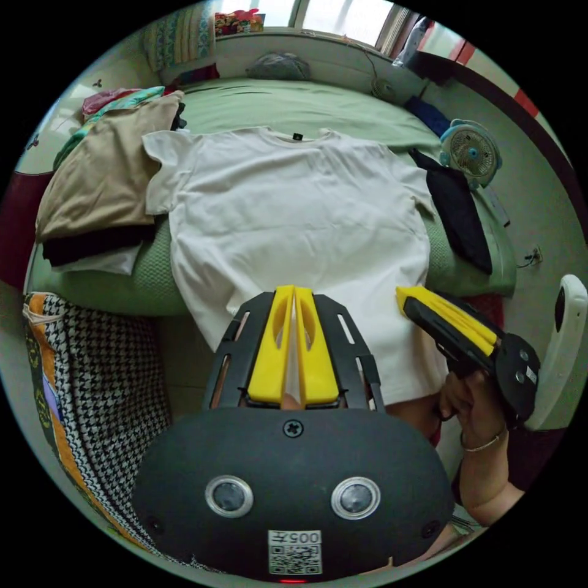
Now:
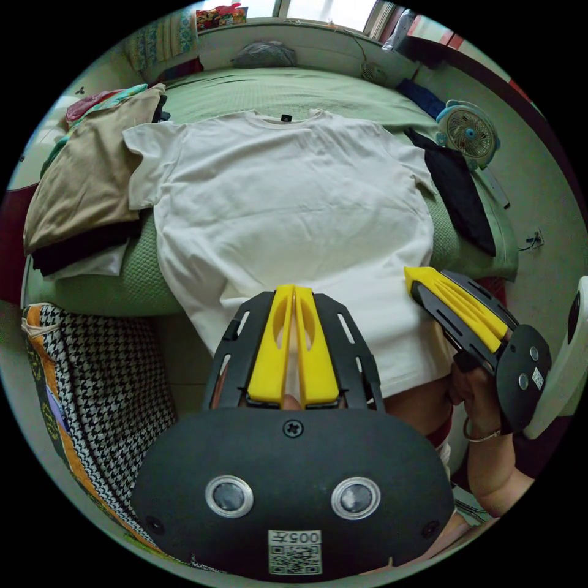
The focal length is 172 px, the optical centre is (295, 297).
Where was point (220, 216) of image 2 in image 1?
[232, 228]
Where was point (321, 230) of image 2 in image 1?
[324, 247]
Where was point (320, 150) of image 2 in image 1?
[327, 170]
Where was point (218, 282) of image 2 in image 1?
[226, 289]
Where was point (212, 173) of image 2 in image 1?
[226, 186]
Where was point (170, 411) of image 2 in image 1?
[165, 412]
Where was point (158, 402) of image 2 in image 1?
[154, 402]
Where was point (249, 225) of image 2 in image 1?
[258, 239]
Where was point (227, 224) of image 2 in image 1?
[238, 236]
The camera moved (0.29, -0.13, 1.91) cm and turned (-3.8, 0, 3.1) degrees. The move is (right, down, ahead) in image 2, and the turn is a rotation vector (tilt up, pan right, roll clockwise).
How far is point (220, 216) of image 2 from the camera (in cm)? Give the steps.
Match in image 1: (232, 228)
Lens distortion: too large to triangulate
Depth ~ 20.4 cm
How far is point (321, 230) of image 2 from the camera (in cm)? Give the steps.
Match in image 1: (324, 247)
Lens distortion: small
With the camera's turn undone = (324, 247) rotated by (3.8, 0, -3.1) degrees = (322, 233)
Disparity in y = 233 - 230 = 3 px, too small to triangulate
Depth ~ 21.7 cm
